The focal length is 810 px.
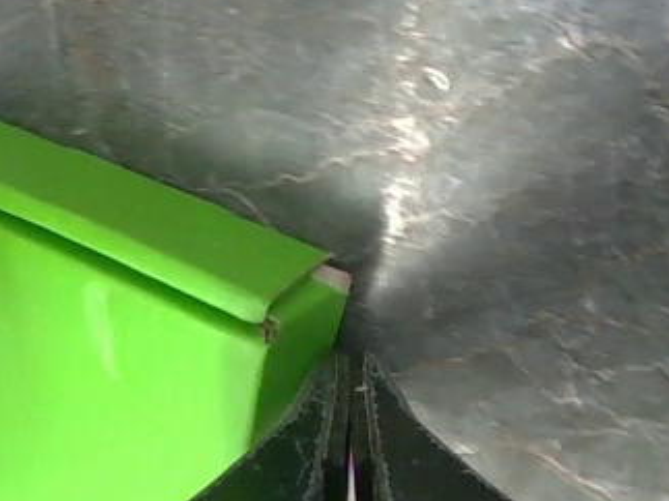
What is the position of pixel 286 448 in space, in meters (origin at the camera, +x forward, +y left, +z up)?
(0.098, 0.006, -0.024)

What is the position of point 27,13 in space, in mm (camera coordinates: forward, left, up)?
(153, 57, 44)

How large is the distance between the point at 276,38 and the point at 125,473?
0.267 ft

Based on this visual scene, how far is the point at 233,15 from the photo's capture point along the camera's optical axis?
0.136 meters

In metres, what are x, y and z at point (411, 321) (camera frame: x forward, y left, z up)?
(0.144, -0.014, -0.013)

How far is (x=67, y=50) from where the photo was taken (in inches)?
6.01

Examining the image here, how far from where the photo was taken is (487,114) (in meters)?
0.125

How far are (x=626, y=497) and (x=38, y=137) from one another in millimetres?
129

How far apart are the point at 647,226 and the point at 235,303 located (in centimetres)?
6.4

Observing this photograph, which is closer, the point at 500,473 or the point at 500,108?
the point at 500,108

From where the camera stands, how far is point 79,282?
0.136 m

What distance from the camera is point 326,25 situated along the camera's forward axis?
0.130m

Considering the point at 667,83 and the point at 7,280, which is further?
the point at 7,280

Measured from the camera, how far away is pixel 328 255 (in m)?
0.143

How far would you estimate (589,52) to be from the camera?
0.115 m

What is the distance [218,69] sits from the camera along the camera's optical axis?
141 millimetres

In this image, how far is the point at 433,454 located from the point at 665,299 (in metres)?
0.051

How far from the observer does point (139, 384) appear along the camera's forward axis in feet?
0.452

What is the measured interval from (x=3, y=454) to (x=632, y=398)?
0.392ft

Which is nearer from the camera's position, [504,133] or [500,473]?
[504,133]

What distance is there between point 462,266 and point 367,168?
0.023 meters
